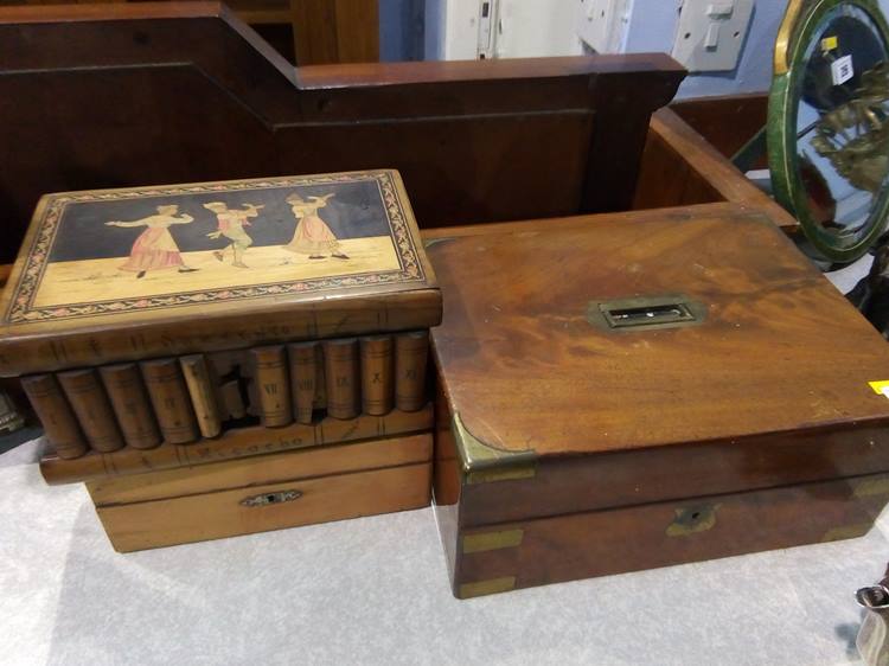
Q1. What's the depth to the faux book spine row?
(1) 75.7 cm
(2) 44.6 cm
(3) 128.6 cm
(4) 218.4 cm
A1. 1

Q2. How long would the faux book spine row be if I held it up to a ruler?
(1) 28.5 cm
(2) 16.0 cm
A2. 1

